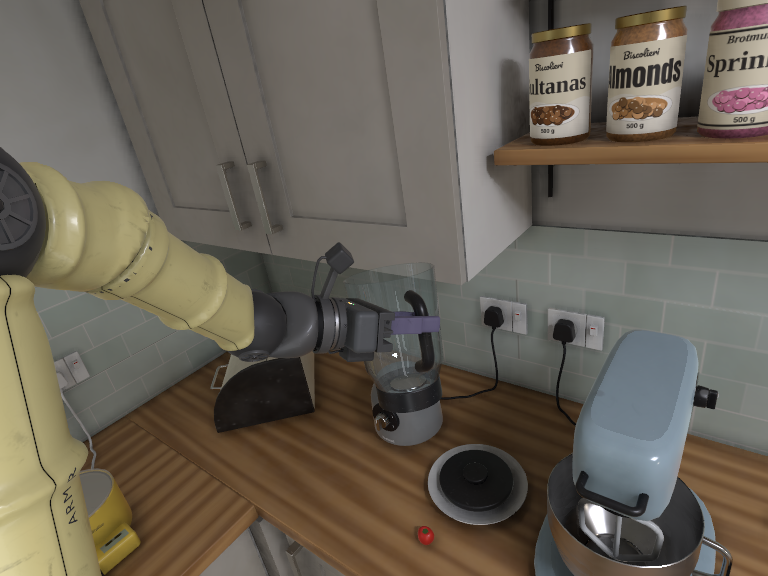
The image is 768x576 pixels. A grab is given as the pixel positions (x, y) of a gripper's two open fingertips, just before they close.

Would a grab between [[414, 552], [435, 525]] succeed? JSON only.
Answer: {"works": true}

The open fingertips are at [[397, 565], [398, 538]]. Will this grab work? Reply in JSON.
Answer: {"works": false, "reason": "misses"}

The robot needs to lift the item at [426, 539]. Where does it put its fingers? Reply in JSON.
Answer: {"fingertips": [[413, 541], [439, 537]]}

